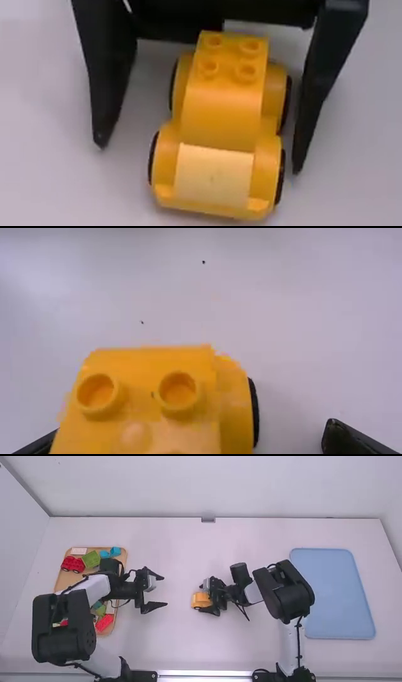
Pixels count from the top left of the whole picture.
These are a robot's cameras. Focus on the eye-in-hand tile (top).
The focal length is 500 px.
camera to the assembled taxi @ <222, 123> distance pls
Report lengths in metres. 0.206 metres
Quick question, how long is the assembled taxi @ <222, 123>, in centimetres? 8.3 centimetres
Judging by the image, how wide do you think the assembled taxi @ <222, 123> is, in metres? 0.051 metres
